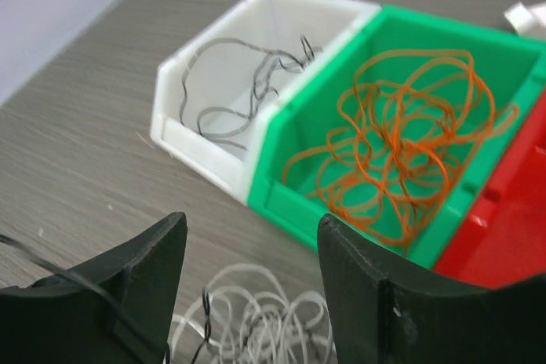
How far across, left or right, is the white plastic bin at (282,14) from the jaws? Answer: 2.8 centimeters right.
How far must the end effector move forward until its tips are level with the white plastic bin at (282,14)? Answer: About 24.2 centimeters along the axis.
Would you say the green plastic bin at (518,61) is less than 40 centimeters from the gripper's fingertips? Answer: yes
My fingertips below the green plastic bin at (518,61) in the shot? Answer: Yes.
